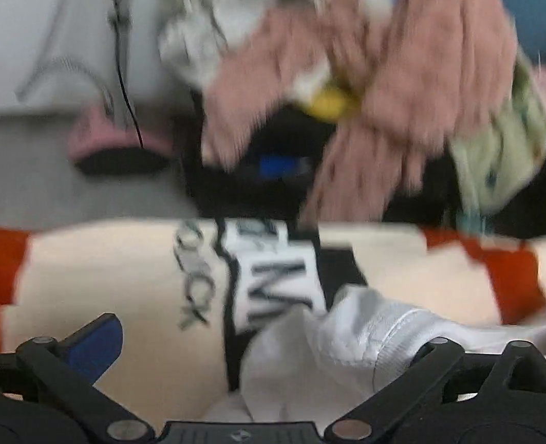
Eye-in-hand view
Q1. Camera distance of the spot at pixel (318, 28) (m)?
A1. 0.636m

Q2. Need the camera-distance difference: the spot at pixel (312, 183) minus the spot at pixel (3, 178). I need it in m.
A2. -0.152m

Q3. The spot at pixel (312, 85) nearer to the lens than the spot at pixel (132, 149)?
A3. yes

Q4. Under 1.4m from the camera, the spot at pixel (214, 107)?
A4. yes

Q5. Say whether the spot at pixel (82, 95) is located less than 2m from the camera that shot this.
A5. yes

